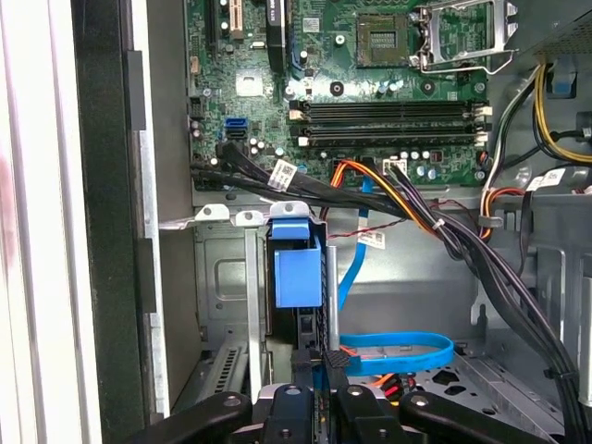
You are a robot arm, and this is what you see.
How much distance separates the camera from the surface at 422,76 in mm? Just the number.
301

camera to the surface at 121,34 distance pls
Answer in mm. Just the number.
144

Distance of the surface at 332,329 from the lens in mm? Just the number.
178

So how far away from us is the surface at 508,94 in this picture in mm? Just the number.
312

